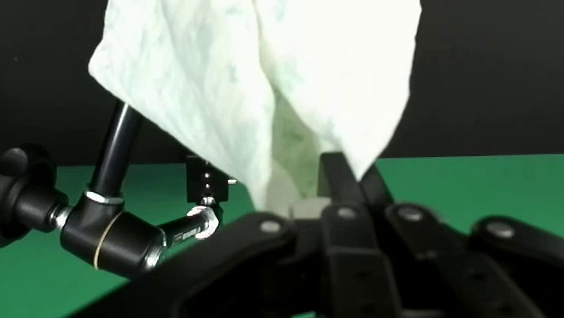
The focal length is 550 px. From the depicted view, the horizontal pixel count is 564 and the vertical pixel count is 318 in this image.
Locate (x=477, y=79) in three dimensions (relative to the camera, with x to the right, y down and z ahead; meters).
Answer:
(0.205, -0.084, 0.590)

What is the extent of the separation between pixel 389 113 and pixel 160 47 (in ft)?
0.272

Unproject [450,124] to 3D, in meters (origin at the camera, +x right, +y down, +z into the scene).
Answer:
(0.186, -0.038, 0.621)

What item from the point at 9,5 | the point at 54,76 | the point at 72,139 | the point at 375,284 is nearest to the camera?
the point at 375,284

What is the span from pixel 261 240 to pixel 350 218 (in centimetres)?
2.3

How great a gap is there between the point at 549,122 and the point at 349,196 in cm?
58.0

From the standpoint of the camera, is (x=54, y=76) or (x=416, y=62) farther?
(x=416, y=62)

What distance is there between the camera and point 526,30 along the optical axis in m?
0.564

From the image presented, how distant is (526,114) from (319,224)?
56.8 cm

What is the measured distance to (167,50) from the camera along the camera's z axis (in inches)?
7.54

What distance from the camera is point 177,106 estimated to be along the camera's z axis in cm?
19.8

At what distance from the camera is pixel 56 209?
0.375 meters

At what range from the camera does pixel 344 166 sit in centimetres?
15.7

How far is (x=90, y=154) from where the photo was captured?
22.30 inches

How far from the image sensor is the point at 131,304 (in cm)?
9.5

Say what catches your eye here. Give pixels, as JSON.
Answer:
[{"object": "black stand", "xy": [116, 237]}]

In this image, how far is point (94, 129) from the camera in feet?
1.802
